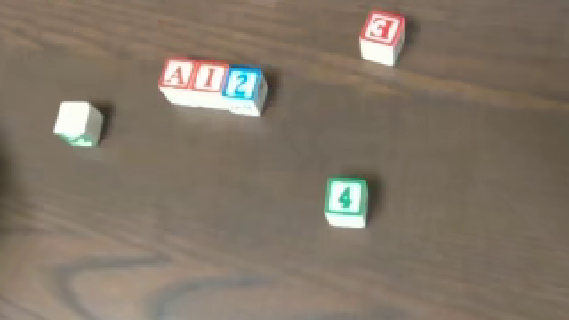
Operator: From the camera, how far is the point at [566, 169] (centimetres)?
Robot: 44.9 centimetres
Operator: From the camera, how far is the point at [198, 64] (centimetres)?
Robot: 51.5 centimetres
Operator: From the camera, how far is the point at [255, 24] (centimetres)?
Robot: 55.8 centimetres
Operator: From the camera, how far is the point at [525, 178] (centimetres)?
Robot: 45.2 centimetres
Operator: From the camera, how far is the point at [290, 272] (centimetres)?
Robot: 45.8 centimetres
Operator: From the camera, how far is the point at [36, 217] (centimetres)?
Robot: 52.2 centimetres
